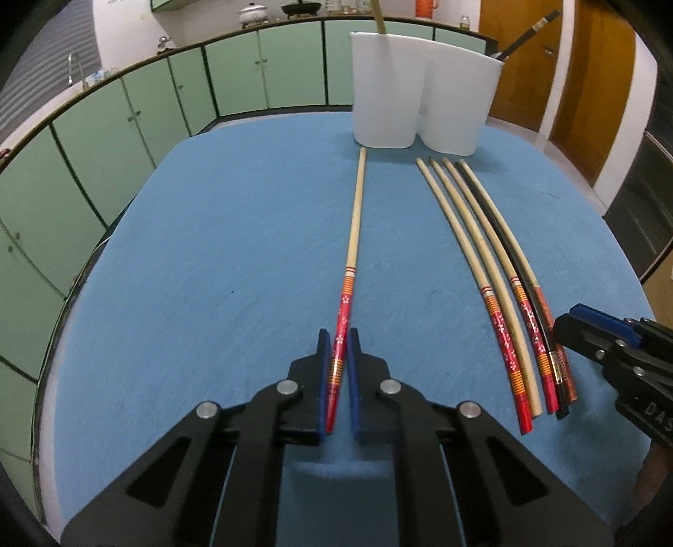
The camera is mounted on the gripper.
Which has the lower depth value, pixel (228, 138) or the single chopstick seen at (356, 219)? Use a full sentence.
Of the two, pixel (228, 138) and the single chopstick seen at (356, 219), the one nearest the camera is the single chopstick seen at (356, 219).
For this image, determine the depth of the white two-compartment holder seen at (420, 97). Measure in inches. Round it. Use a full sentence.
The range from the camera to the white two-compartment holder seen at (420, 97) is 8 inches.
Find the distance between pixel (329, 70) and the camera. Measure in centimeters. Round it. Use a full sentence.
The distance from the camera to pixel (329, 70) is 139 centimeters.
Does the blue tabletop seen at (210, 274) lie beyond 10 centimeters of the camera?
Yes.
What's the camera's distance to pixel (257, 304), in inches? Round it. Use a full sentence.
The camera sees pixel (257, 304) at a depth of 6 inches.
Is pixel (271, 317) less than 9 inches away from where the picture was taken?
Yes.
